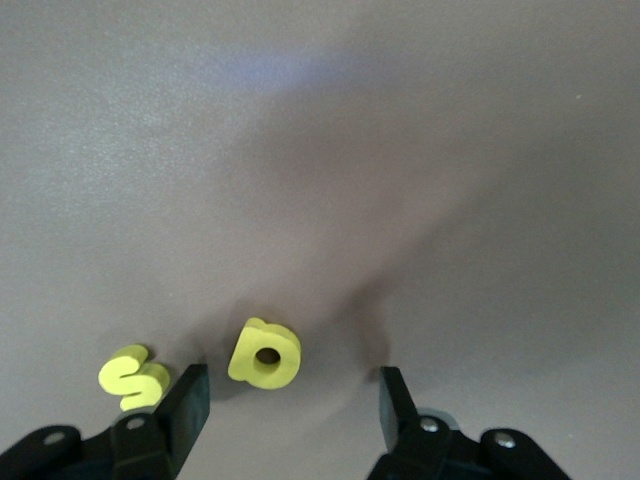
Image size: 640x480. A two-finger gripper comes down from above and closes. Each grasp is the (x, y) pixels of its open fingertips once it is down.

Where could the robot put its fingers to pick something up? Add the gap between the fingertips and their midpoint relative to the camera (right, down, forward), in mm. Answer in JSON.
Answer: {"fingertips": [[208, 336], [327, 366]], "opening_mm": 47, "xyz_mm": [-21, 43, 149]}

